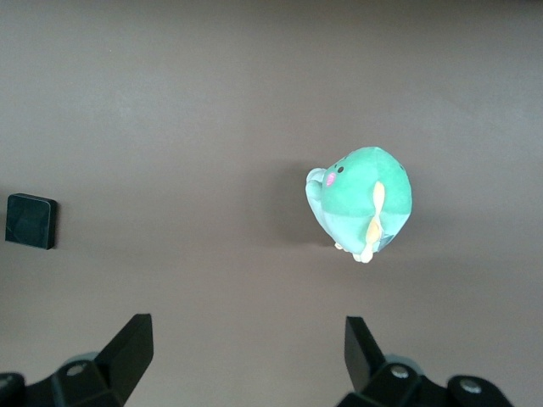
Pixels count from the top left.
Measure the width of the phone from the image. Reply in plain English. -> The estimated width of the phone is 78 mm.
If I'm looking through this camera, how far away is the phone? Reply in plain English. -> The camera's distance to the phone comes out to 538 mm.
Give me the range from the camera to the green plush dinosaur. Reply in plain English. -> The depth of the green plush dinosaur is 351 mm.
Q: distance between the phone at (31, 220) and the green plush dinosaur at (361, 201)? Reply in plain English. -> The distance from the phone to the green plush dinosaur is 529 mm.
